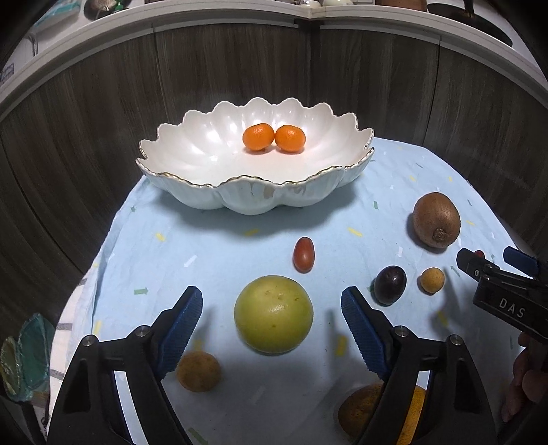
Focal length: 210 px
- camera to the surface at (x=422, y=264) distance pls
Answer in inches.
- 6.3 in
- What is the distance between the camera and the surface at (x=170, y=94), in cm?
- 33.9 cm
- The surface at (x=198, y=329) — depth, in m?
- 0.130 m
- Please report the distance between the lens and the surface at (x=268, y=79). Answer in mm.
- 454 mm
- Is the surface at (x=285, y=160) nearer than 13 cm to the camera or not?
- No
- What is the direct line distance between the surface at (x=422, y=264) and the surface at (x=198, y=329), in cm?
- 20.0 cm
